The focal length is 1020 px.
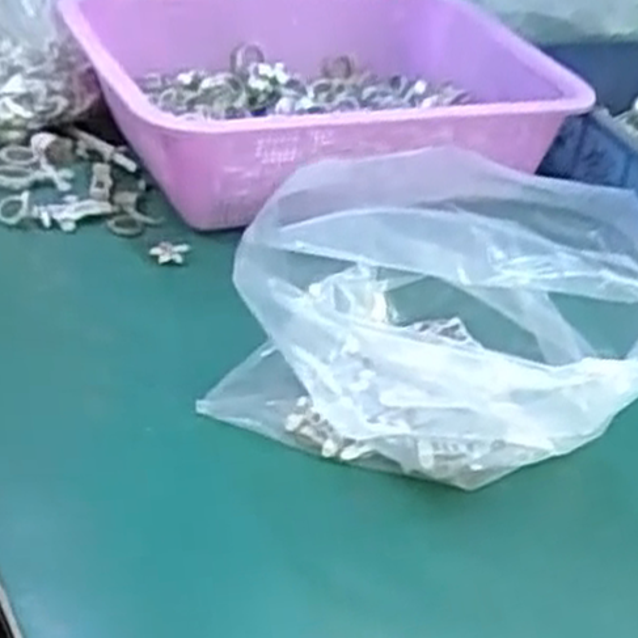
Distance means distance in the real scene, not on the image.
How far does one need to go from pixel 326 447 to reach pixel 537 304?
0.119 meters

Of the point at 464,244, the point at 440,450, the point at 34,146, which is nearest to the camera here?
the point at 440,450

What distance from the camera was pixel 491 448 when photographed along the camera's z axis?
0.430 metres

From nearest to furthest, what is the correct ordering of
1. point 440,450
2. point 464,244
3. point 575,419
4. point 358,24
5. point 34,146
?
point 575,419 < point 440,450 < point 464,244 < point 34,146 < point 358,24

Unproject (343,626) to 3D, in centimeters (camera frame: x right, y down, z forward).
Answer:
(1.0, 12.4, 40.2)

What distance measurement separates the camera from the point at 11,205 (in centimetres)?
61.7

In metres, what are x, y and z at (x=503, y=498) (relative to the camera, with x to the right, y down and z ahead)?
(0.085, 0.082, 0.459)

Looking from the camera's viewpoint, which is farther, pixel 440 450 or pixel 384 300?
pixel 384 300

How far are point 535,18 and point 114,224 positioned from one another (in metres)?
0.394

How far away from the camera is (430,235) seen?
0.484 metres

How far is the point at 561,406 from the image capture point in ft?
1.287

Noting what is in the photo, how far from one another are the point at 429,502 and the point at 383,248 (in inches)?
4.83

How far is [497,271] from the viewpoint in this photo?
45.1cm

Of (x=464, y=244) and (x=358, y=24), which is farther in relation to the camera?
(x=358, y=24)

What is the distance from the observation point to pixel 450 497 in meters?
0.460

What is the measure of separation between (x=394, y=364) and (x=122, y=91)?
0.820 ft

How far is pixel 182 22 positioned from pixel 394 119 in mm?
214

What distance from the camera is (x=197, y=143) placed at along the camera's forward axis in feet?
1.970

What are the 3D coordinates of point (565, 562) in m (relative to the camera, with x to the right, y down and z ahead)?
(0.106, 0.104, 0.423)

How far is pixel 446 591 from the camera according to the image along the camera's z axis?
1.337 feet

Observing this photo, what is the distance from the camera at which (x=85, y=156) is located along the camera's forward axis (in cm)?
67.4

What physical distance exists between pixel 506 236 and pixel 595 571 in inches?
5.92
